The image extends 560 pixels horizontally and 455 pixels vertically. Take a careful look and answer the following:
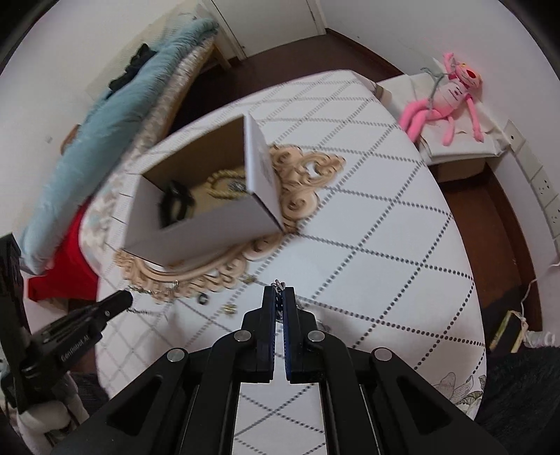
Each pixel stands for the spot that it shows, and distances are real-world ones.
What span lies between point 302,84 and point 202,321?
0.400 metres

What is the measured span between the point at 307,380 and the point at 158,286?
0.257 meters

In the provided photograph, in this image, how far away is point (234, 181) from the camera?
0.263 m

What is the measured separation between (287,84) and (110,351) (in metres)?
0.574

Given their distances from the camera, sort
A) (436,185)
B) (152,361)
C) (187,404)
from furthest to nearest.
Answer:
(152,361)
(436,185)
(187,404)

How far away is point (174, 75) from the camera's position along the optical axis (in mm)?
723

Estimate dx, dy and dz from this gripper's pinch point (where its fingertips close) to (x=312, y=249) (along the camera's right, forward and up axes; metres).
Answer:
(0.031, 0.071, 0.026)

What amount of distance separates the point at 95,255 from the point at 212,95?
62.08 inches

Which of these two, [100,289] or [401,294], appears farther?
[100,289]

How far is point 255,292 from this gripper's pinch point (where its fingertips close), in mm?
80

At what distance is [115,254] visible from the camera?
321mm

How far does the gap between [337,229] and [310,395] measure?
0.155 metres

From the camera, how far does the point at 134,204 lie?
0.764 feet

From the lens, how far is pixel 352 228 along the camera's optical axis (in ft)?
0.638

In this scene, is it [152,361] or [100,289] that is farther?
[100,289]

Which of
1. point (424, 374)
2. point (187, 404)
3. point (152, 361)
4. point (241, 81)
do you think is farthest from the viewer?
point (241, 81)

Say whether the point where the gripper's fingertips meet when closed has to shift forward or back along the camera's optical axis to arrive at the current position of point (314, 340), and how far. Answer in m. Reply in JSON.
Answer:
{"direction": "back", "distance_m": 0.059}

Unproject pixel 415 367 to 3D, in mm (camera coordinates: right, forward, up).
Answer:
(114, 128, -107)

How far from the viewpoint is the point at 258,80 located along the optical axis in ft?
4.112

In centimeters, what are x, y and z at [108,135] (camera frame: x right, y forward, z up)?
(-46.7, 40.5, 28.1)

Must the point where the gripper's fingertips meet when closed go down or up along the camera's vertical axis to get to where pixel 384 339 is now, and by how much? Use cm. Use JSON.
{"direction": "down", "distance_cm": 4.7}

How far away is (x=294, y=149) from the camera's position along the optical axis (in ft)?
0.838

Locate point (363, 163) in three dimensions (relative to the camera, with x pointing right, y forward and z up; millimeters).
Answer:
(94, 215, 83)

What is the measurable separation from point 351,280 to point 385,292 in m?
0.032

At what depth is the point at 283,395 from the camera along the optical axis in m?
0.156

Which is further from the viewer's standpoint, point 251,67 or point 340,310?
point 251,67

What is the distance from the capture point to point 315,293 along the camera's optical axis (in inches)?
7.26
